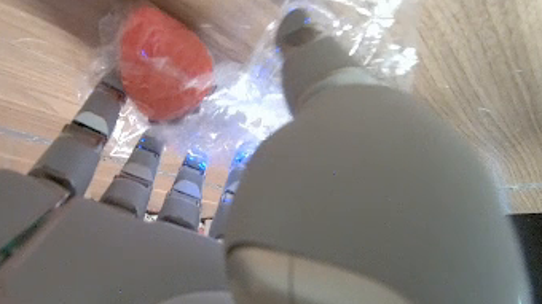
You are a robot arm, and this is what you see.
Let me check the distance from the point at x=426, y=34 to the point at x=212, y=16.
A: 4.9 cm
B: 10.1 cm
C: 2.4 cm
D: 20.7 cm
B

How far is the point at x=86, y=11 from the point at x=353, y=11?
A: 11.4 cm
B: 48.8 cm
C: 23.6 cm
A

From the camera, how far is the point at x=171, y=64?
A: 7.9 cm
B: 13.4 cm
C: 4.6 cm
B

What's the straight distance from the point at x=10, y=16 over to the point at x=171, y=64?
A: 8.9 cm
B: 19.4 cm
A

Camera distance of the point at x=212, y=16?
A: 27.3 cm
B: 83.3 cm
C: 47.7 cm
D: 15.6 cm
D

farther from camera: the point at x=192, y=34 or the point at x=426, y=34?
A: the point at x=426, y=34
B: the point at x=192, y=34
A

